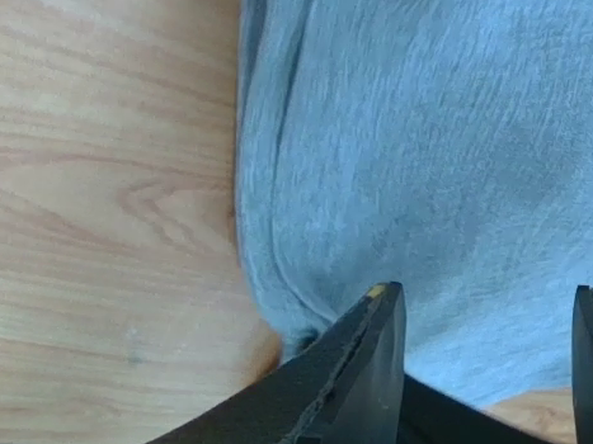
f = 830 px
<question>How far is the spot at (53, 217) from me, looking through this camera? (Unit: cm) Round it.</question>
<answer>approx. 22 cm</answer>
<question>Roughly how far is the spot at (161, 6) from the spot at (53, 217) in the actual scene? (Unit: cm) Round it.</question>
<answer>approx. 6 cm</answer>
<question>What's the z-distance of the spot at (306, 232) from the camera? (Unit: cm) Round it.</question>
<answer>approx. 25 cm</answer>
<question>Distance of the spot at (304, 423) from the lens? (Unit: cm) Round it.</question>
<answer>approx. 9 cm</answer>
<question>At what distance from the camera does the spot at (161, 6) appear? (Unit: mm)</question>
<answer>approx. 185 mm</answer>
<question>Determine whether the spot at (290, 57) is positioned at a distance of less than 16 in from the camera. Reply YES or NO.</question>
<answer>YES</answer>
